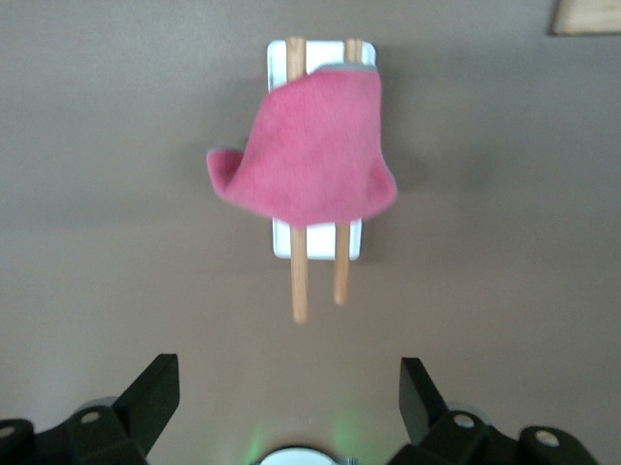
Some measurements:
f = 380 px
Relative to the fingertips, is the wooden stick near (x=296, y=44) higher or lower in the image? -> Higher.
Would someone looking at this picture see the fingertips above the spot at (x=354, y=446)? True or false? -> True.
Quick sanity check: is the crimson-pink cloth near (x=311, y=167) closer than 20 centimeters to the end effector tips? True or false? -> True.
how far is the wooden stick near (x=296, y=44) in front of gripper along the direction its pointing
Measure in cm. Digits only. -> 11.5
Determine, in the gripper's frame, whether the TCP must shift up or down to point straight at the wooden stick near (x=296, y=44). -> up
